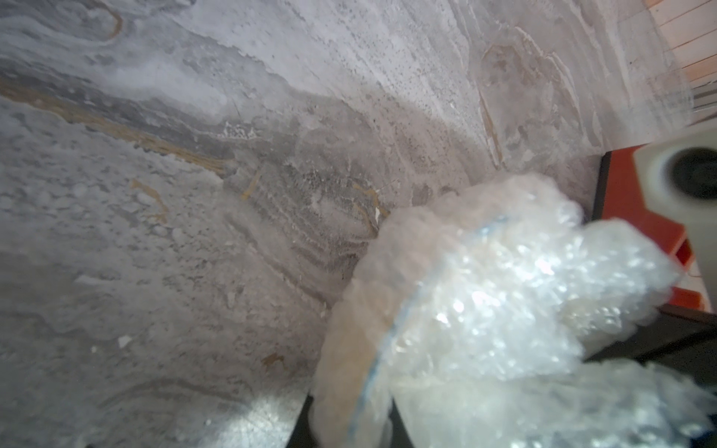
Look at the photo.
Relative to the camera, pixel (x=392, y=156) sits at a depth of 13.6cm.
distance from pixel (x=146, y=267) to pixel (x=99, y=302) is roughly 1.6cm
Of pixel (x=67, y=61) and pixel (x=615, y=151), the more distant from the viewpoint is pixel (x=615, y=151).
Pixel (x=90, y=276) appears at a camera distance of 8.0cm.
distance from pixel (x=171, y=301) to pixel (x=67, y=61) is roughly 7.8cm
